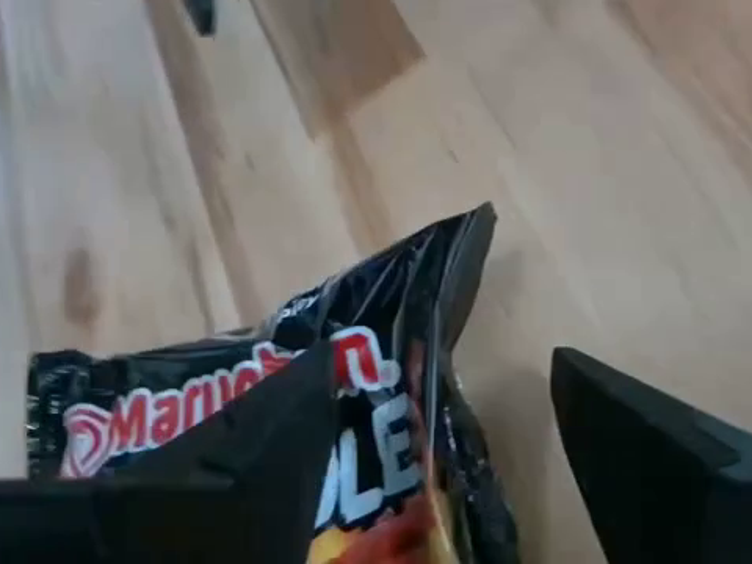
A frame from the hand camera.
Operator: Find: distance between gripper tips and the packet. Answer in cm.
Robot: around 2.9 cm
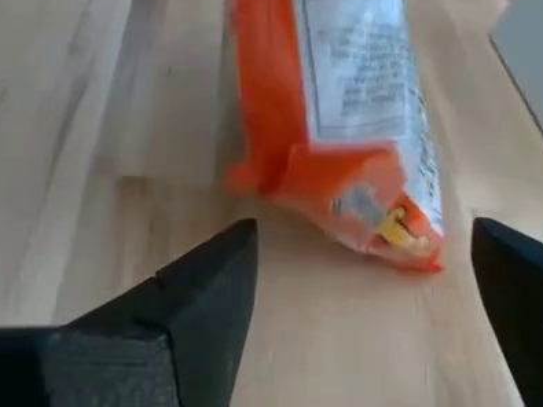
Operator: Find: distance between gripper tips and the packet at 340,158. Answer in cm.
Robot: around 2.1 cm
